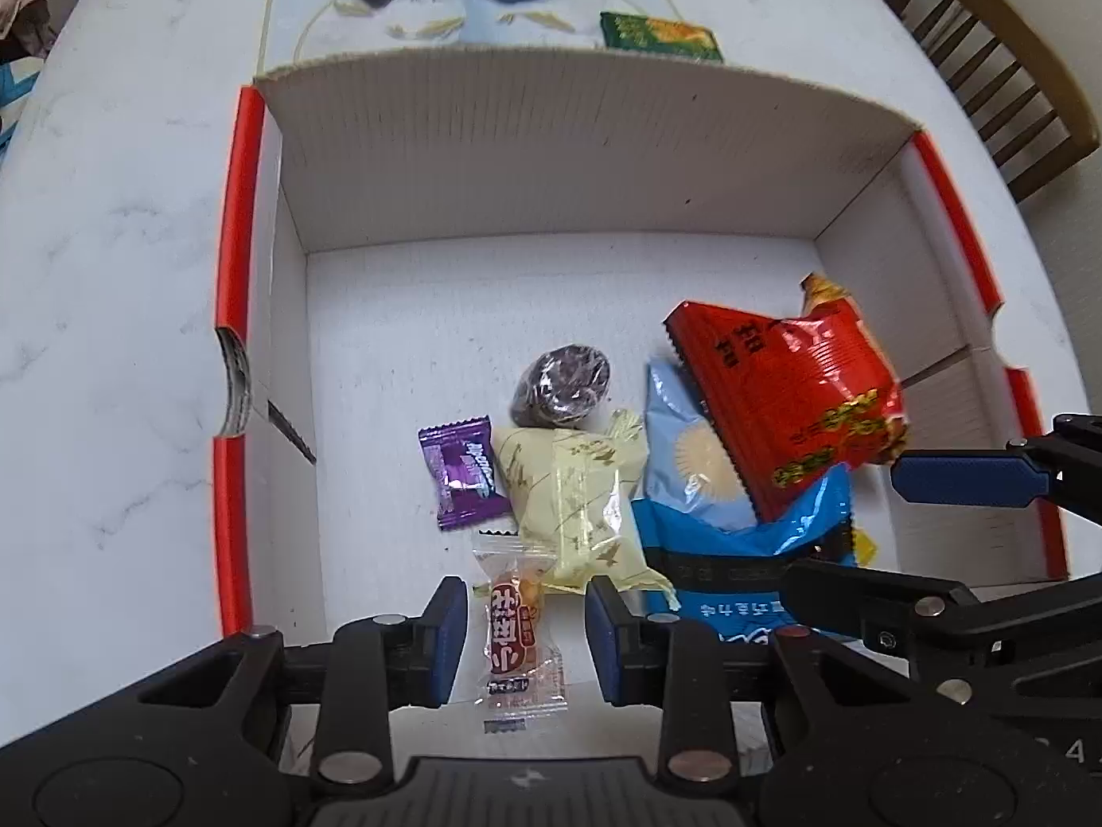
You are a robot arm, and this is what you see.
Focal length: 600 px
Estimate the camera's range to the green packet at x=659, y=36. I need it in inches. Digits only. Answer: 12.4
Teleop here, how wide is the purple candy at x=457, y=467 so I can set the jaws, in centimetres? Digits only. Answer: 2.4
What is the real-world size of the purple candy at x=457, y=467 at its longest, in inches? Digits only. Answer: 1.7
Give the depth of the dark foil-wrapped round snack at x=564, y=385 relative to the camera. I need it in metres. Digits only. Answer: 0.221
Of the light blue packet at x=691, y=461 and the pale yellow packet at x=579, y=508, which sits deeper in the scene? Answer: light blue packet
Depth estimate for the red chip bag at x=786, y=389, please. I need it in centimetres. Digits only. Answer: 21.2
